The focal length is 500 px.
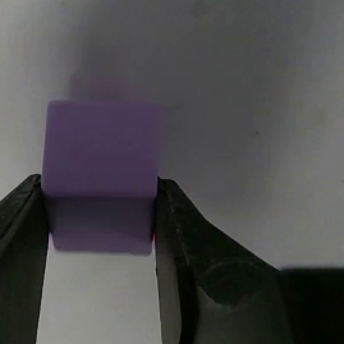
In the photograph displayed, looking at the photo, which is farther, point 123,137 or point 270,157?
point 270,157

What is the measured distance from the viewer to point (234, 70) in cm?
14.2

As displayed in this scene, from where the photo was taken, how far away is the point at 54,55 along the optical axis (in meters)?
0.139

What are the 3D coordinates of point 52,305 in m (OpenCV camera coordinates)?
(-0.052, 0.058, 0.220)

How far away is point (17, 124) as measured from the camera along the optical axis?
15.5 centimetres

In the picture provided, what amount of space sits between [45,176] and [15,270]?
0.037m

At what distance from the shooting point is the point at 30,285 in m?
0.114

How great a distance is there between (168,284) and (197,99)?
59 mm

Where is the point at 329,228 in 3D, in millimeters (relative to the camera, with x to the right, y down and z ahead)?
(54, 19, 184)

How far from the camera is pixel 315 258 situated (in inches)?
7.65

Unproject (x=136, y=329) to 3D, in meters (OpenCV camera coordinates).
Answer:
(-0.017, 0.070, 0.230)

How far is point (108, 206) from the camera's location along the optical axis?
0.134m

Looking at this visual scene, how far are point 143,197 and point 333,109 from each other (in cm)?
6.2

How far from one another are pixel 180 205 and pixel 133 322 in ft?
0.404

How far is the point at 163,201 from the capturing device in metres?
0.126

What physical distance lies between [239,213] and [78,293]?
0.263ft

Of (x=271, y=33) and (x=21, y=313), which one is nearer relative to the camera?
(x=21, y=313)

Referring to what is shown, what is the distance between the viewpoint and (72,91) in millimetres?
146

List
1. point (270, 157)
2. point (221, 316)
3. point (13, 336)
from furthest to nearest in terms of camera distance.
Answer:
point (270, 157) > point (13, 336) > point (221, 316)

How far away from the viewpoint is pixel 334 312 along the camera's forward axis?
36mm

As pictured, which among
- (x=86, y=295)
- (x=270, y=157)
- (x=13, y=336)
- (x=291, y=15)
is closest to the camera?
(x=13, y=336)

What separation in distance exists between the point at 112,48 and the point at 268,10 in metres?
0.042
